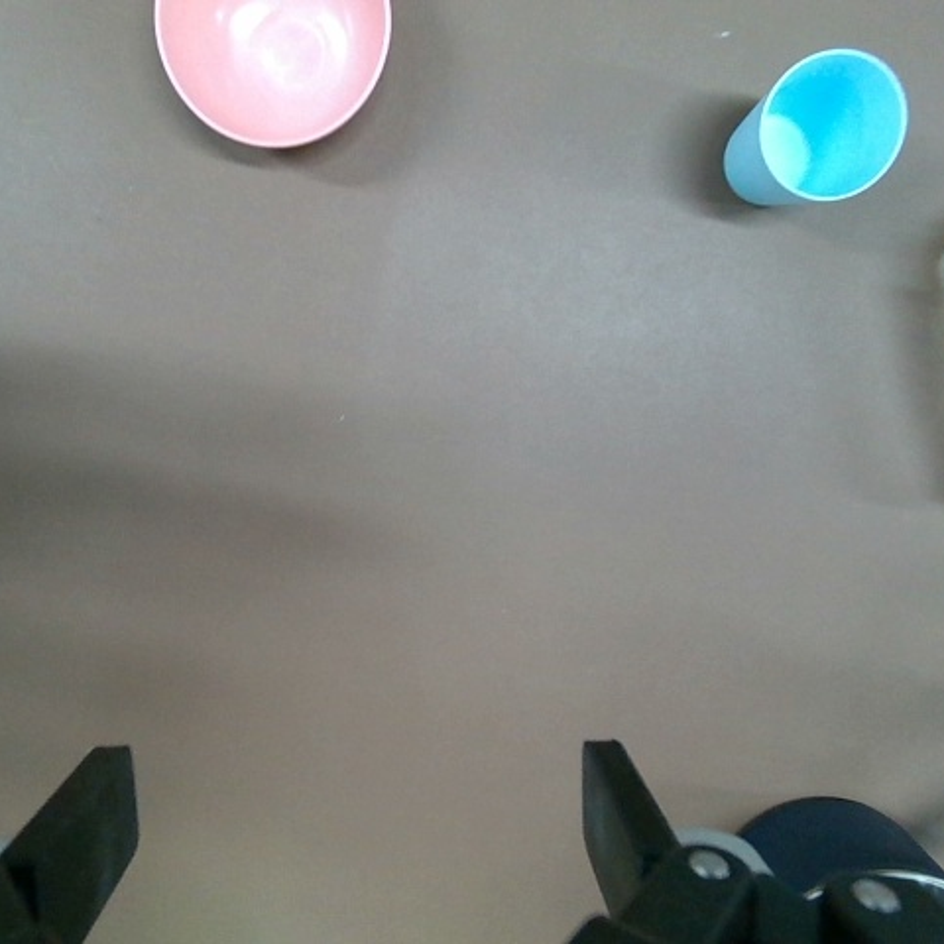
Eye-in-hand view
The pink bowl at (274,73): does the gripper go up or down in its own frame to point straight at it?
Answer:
up
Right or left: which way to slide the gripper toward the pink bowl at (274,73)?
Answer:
left
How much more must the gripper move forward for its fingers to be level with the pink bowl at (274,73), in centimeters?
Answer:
34.2
